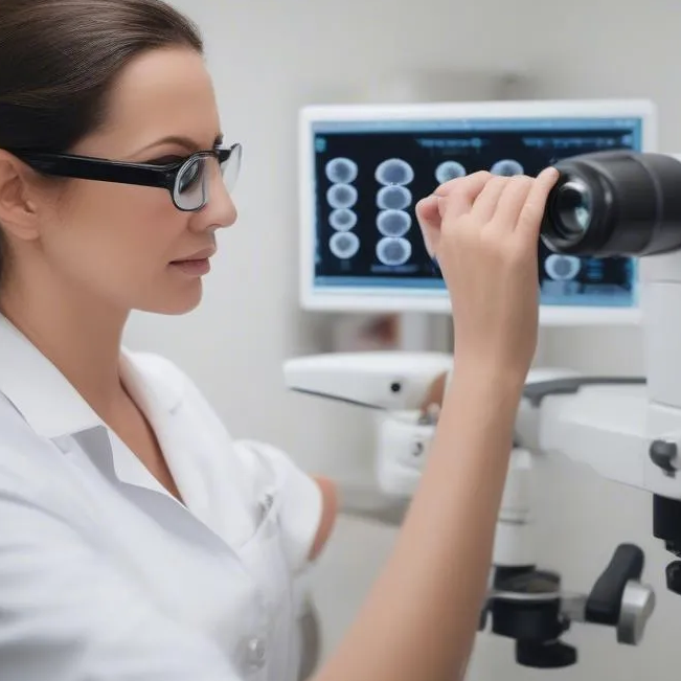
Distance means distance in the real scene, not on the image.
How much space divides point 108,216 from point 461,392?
1.11ft

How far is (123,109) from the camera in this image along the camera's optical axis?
840mm

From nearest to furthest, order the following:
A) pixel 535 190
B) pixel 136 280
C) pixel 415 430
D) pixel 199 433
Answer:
pixel 535 190 → pixel 136 280 → pixel 199 433 → pixel 415 430

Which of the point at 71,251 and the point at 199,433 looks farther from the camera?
the point at 199,433

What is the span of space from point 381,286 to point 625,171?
0.86m

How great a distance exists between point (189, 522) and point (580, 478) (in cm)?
101

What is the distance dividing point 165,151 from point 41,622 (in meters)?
0.39

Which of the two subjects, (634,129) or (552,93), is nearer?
(634,129)

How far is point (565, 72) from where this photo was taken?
173 centimetres

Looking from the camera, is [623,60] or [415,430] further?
[623,60]

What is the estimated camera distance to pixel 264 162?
71.0 inches

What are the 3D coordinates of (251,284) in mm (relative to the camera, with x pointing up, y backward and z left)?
(93, -1823, 147)

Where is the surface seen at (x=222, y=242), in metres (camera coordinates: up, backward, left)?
(0.16, -1.83, 0.19)

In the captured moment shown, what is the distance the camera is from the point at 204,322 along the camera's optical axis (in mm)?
1849

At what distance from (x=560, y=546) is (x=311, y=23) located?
3.11 ft

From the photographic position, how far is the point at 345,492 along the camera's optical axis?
182 centimetres

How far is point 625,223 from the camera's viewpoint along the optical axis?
2.25 feet

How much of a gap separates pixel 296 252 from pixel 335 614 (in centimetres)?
60

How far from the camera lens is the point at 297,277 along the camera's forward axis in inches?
71.1

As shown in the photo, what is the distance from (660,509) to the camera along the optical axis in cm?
78

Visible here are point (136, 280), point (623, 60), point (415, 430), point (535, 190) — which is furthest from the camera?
point (623, 60)

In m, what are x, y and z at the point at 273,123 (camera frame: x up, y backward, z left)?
(0.35, -1.80, 0.11)

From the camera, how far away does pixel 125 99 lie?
84 cm
